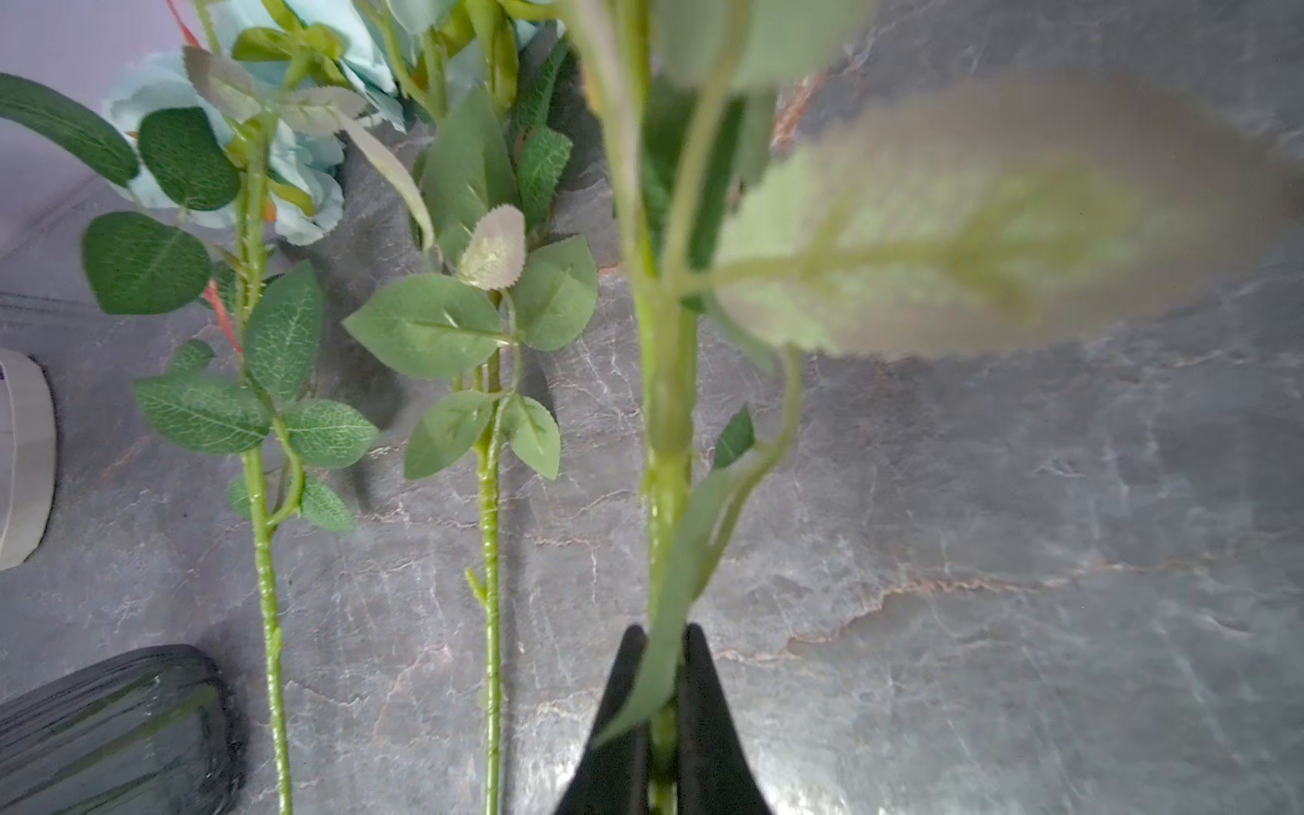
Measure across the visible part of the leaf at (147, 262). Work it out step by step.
Physical span ≈ 3.5 cm
Edges: (147, 216), (147, 314)
Span in pixels = 314 − 216 = 98 px
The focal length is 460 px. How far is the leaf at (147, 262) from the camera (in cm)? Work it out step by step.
Depth = focal length × physical span / span in pixels = 460 × 3.5 / 98 = 16.4 cm
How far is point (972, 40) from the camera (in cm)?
11.8
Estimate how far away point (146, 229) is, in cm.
16.0
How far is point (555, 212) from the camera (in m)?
0.169
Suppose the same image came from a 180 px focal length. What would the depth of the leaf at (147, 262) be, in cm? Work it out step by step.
Depth = focal length × physical span / span in pixels = 180 × 3.5 / 98 = 6.4 cm
